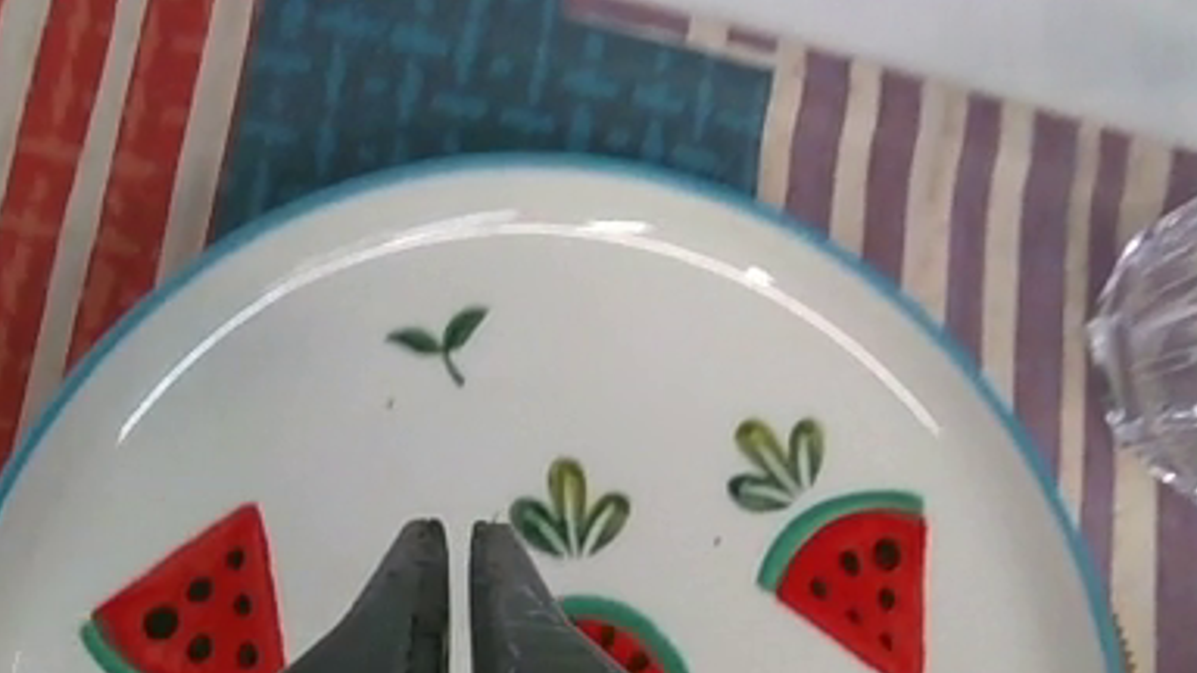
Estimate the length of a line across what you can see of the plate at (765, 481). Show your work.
Actual size: about 18.2 cm
Opposite edges: (15, 456), (1035, 464)
Apparent size = sqrt((1035 - 15)^2 + (464 - 456)^2) = 1020 px
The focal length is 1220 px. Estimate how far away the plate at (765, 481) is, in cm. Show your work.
Depth = focal length * actual size / apparent size = 1220 * 18.2 / 1020 = 21.8 cm
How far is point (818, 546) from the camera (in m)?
0.230
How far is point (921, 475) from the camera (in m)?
0.234
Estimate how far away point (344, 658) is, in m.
0.101
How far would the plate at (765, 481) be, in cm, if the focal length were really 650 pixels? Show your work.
Depth = focal length * actual size / apparent size = 650 * 18.2 / 1020 = 11.6 cm
